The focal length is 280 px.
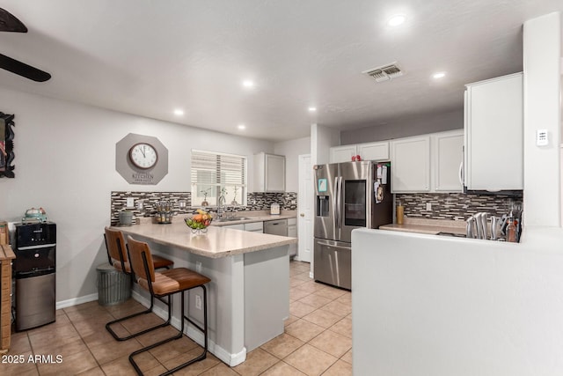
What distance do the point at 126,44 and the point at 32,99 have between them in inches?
78.0

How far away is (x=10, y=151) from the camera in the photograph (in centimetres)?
299

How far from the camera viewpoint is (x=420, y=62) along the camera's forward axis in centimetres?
237

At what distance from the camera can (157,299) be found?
3.18 m

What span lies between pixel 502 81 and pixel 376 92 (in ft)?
3.92

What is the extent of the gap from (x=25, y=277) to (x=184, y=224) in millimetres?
1708

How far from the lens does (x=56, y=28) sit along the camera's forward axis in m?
1.87

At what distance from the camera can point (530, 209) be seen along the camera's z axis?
1.71 m

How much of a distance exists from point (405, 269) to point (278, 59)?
198cm

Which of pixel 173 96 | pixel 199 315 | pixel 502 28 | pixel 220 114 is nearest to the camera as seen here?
pixel 502 28

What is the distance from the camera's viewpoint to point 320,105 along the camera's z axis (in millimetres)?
3508

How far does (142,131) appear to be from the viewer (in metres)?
4.03

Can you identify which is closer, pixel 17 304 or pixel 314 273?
pixel 17 304

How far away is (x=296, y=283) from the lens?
421cm

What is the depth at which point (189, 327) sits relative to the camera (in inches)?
104

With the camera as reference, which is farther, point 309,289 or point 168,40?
point 309,289

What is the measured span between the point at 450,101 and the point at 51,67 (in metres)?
4.20

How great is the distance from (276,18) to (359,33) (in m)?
0.59

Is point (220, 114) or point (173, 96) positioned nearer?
point (173, 96)

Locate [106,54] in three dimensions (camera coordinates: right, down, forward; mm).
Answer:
(-1393, -1067, 2223)

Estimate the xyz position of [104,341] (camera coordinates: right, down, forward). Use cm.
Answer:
(-162, 140, 254)

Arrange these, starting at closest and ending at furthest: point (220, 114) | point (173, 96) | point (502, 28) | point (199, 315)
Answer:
point (502, 28) → point (199, 315) → point (173, 96) → point (220, 114)

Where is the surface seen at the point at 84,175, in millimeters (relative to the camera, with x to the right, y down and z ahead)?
(-2467, -154, 3480)
